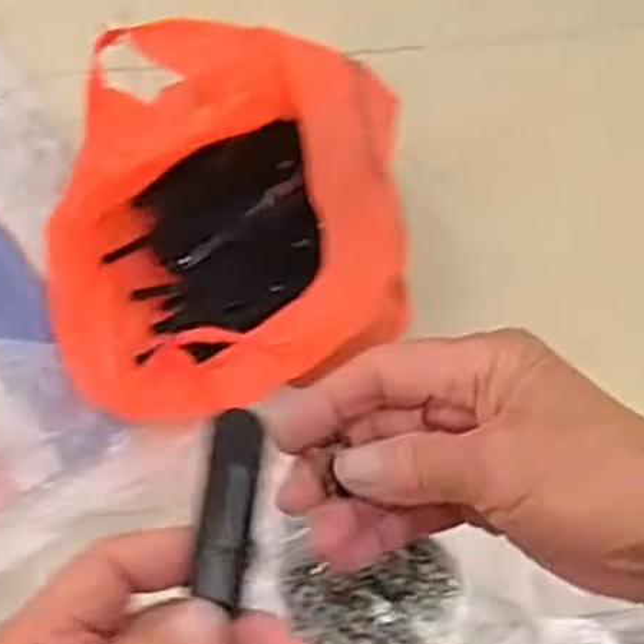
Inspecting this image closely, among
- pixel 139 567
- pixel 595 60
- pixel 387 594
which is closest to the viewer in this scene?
pixel 139 567

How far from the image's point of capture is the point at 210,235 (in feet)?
2.81

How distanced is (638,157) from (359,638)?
62.8 centimetres

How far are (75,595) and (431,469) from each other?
0.12 metres

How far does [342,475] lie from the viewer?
0.31m

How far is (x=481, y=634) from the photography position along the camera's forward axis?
0.75m

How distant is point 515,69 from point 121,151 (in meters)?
0.55

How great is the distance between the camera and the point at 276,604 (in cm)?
73.5

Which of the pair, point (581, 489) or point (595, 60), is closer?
point (581, 489)

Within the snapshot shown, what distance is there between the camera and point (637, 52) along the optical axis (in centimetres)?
110.5

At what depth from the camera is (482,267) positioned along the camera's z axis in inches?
44.83

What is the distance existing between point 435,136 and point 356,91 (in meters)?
0.42

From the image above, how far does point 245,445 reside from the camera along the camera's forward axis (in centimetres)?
25.9

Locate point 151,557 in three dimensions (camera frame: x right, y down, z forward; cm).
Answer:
(-4.7, 6.4, 25.4)

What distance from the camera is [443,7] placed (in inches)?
46.83

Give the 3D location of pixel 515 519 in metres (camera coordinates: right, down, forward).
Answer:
(0.056, 0.057, 0.279)

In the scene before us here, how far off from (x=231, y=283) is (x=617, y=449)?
0.60m

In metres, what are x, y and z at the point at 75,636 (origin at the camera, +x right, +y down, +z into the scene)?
(-0.063, 0.081, 0.236)

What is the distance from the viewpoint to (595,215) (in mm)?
1095

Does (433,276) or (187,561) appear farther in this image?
(433,276)

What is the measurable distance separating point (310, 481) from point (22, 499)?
48.9 centimetres

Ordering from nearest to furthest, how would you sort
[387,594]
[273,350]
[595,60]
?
[273,350] < [387,594] < [595,60]

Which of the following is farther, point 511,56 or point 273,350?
point 511,56
